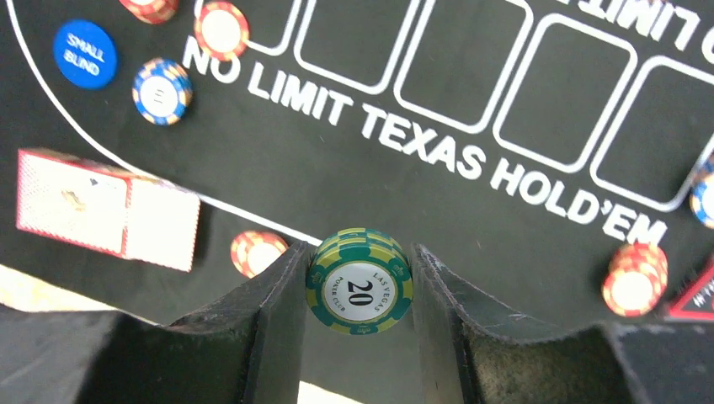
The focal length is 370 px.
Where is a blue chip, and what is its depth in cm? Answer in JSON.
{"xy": [85, 50], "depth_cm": 27.4}
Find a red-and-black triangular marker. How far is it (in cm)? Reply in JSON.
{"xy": [692, 306], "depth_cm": 28.1}
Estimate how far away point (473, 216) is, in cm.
28.5
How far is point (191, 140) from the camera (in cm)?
28.8
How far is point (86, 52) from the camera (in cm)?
27.4
